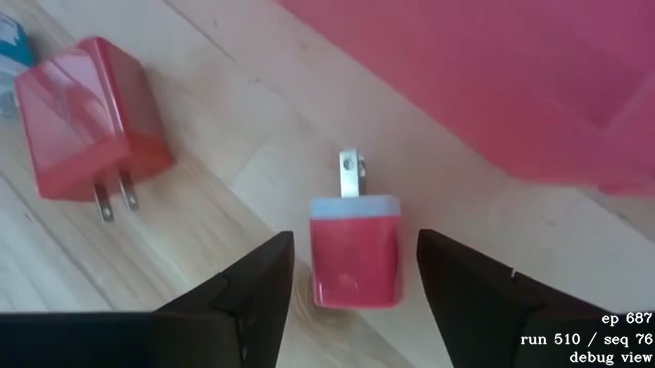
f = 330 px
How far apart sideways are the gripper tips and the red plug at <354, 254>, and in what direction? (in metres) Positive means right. -0.003
